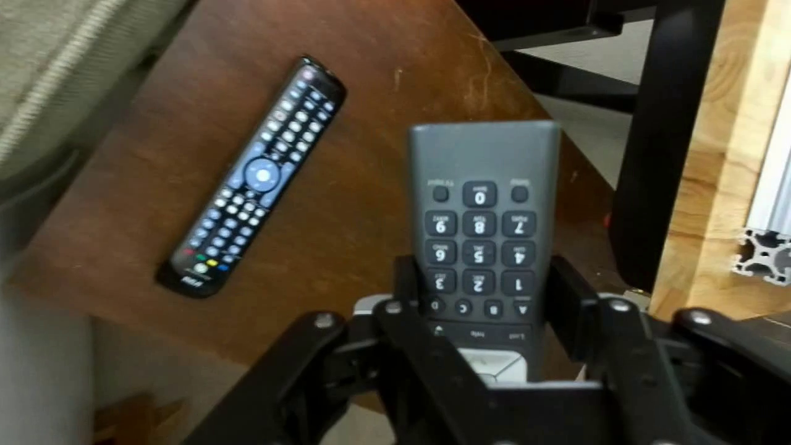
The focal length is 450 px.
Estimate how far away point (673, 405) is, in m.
0.080
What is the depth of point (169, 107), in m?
0.339
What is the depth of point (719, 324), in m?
0.115
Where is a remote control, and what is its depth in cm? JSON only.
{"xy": [484, 238], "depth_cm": 15.4}
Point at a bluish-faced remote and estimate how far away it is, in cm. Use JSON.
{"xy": [252, 178], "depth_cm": 35.5}
